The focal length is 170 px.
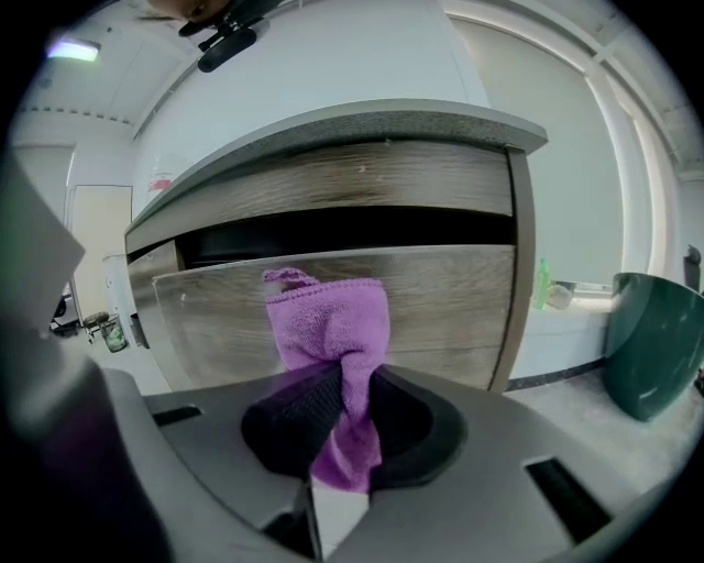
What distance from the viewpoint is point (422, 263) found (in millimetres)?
99

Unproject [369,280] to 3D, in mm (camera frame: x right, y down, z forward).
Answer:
(10, 0, 107)

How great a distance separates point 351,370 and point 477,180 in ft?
0.494

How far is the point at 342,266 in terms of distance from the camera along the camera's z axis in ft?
0.341

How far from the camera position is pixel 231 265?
0.111m

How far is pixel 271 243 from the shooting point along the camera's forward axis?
128mm

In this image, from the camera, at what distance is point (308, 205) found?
0.368ft

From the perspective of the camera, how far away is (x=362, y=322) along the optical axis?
0.327ft

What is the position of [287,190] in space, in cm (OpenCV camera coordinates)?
(-5.1, -6.9, 11.3)

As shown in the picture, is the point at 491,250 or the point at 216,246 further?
the point at 216,246

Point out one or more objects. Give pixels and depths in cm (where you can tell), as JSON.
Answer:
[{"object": "green bin", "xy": [655, 342]}, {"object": "purple cloth", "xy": [330, 324], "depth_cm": 10.2}]

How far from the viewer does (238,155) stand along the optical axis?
107mm

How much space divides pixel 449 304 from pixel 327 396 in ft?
0.314

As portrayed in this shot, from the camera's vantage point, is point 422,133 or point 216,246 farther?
point 216,246

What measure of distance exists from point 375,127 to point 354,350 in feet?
0.484

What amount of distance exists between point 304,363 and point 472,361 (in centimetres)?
13.1

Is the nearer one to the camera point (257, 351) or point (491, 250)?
point (491, 250)

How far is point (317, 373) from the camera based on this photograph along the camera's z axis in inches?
3.45
